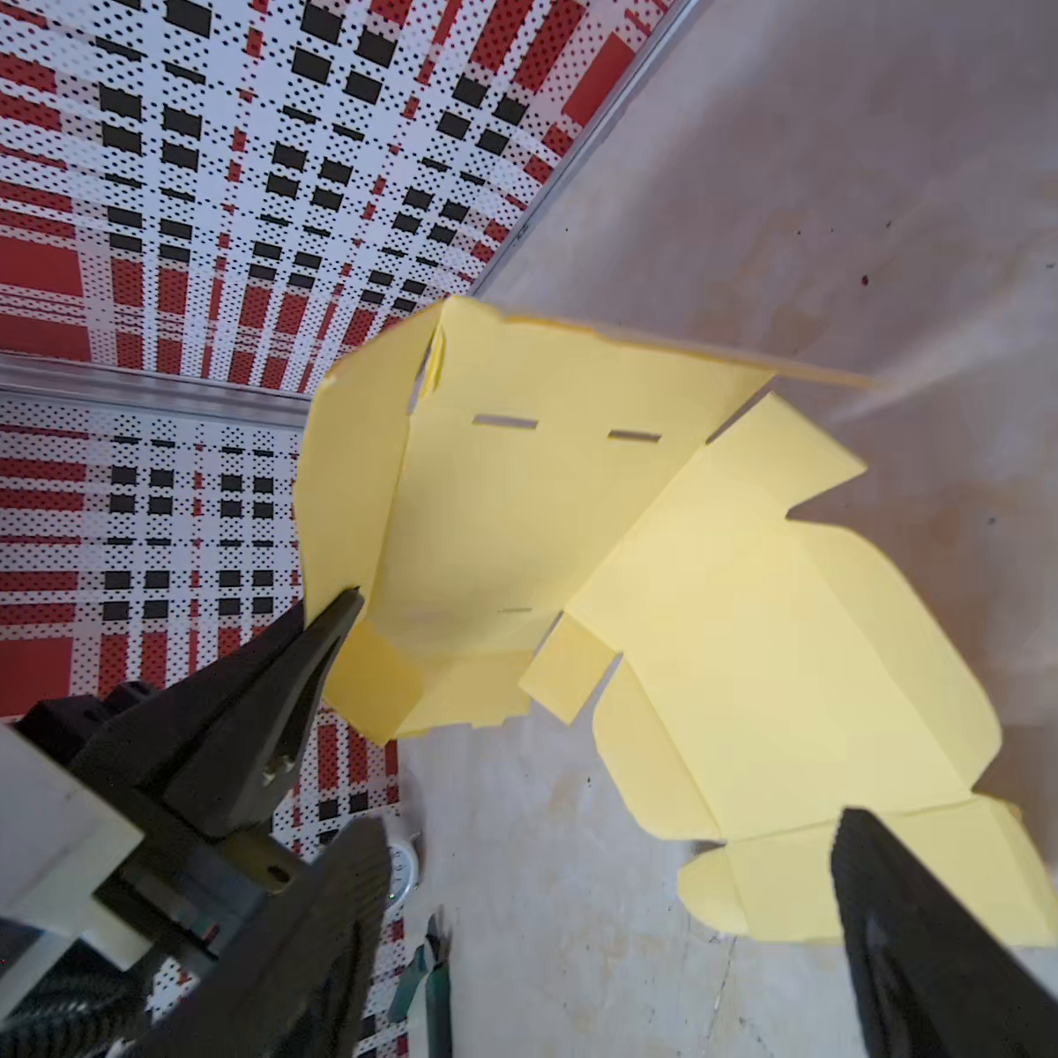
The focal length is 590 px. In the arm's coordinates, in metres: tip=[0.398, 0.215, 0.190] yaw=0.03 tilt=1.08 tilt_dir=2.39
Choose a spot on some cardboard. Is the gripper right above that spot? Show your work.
Cardboard: at (513, 490)
Spot straight below the gripper: (986, 749)
Gap right in the image: about -0.106 m
Gap up in the image: about 0.083 m
Image right, in the arm's axes = (cos(yaw), sin(yaw)) = (cos(0.03), sin(0.03)) = (1.000, 0.030)
Image up, in the arm's axes = (-sin(yaw), cos(yaw)) = (-0.030, 1.000)
Move = gap right * image right + gap up * image up = -0.106 * (1.000, 0.030) + 0.083 * (-0.030, 1.000) = (-0.108, 0.080) m
Goal = tip + move = (0.398, 0.215) + (-0.108, 0.080) = (0.290, 0.295) m
Length of the move = sqrt((-0.108)^2 + 0.080^2) = 0.134 m
Lined up (within 0.02 m)? 0.134 >= 0.02, so no
